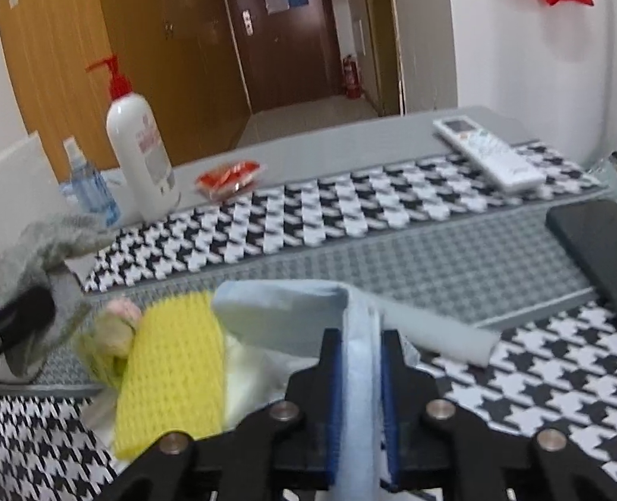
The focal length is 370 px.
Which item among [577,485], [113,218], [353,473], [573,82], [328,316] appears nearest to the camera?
[577,485]

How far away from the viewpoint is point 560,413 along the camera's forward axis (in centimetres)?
13.5

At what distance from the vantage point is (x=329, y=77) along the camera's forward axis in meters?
3.523

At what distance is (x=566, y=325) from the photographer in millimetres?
174

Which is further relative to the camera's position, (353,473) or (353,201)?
(353,201)

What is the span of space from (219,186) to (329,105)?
10.843ft

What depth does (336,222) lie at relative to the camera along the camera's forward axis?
1.033 ft

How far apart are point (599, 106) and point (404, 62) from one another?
3.443 feet

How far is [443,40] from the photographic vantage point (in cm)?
114.4

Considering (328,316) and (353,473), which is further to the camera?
(328,316)

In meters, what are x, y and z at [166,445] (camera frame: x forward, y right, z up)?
(0.068, -0.033, -0.043)

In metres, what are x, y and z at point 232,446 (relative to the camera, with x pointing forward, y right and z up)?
(0.068, -0.017, -0.041)

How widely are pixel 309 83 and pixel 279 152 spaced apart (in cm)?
346.9

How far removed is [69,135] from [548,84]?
2036mm

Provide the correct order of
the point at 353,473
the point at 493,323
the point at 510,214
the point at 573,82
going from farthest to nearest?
the point at 573,82, the point at 510,214, the point at 493,323, the point at 353,473

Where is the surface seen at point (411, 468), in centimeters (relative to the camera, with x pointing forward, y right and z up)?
(6.3, 2.0, -4.5)

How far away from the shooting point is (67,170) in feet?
4.614

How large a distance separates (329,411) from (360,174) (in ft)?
1.070

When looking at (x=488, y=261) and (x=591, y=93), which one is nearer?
(x=488, y=261)

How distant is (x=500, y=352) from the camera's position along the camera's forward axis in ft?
0.577

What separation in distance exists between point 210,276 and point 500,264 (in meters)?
0.225

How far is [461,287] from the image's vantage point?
22.2 centimetres

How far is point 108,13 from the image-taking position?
106.6cm
